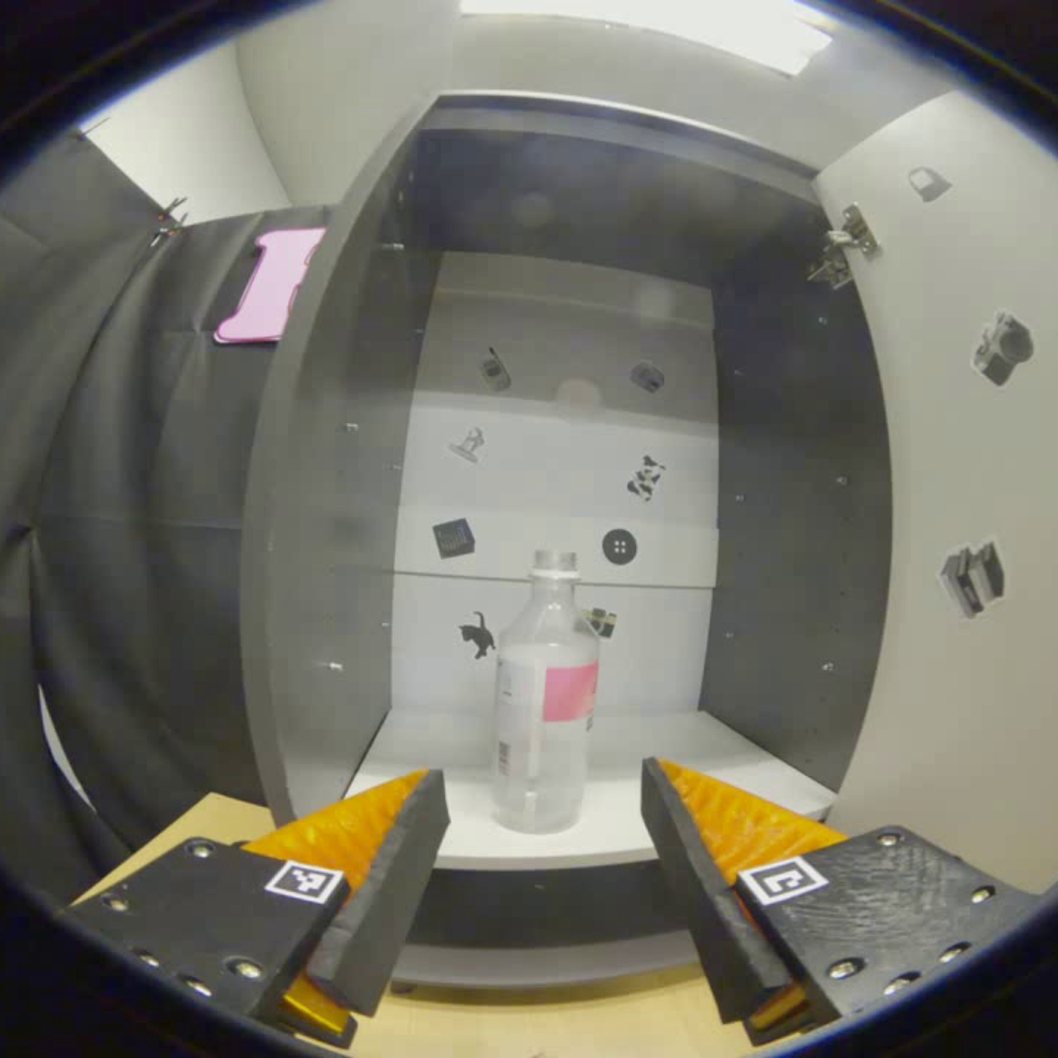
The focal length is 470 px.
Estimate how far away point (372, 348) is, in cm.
28.1
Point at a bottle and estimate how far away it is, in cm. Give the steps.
Position in the image: (550, 641)
Edges: (497, 690), (594, 693)
Apparent size = sqrt((594 - 497)**2 + (693 - 690)**2) = 97 px
Physical size ~ 5.3 cm
Depth = focal length * physical size / apparent size = 470 * 5.3 / 97 = 25.7 cm
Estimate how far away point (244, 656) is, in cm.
16.0
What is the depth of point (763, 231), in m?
0.355
